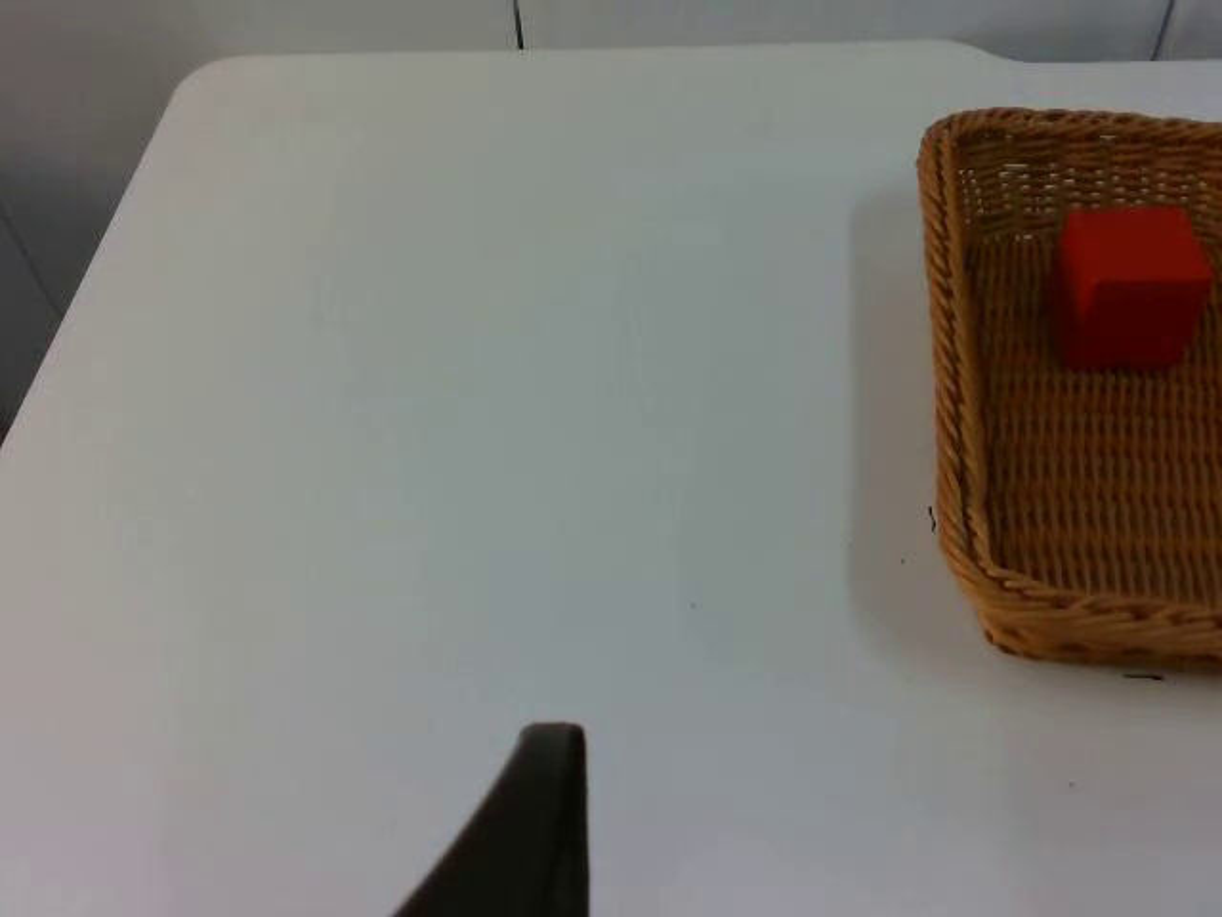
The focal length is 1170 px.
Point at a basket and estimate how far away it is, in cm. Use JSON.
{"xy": [1079, 478], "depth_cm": 47.7}
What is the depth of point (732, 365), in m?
0.55
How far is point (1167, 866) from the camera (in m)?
0.39
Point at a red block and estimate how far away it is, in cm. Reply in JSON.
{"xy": [1127, 297], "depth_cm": 48.1}
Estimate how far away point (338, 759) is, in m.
0.42
